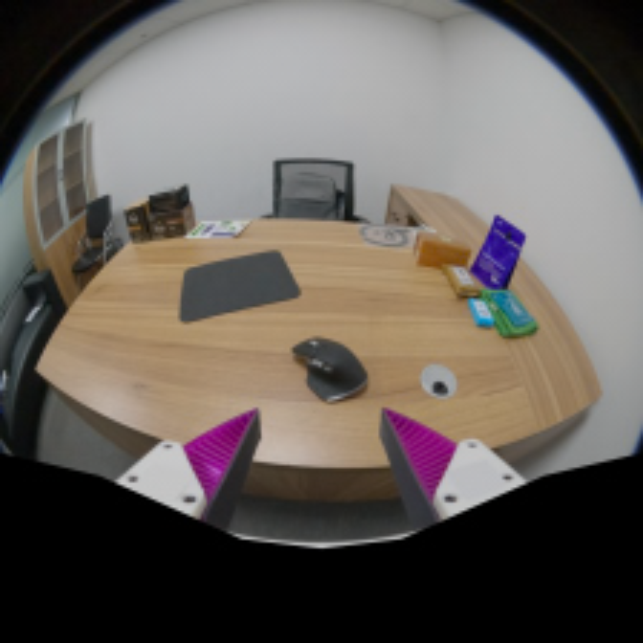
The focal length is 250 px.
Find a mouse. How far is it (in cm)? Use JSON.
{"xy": [337, 374], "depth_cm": 35.7}
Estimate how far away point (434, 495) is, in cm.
6.7
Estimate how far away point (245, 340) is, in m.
0.420
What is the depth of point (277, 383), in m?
0.364
